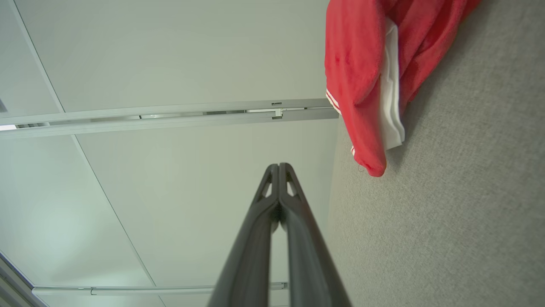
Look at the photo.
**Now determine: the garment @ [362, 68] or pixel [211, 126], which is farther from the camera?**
Pixel [211, 126].

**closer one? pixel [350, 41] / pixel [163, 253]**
Pixel [350, 41].

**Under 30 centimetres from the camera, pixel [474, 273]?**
Yes.

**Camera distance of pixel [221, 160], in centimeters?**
70.1 centimetres.

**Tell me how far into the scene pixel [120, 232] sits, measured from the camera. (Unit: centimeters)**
85.0 centimetres.

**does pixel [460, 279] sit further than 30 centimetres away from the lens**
No.

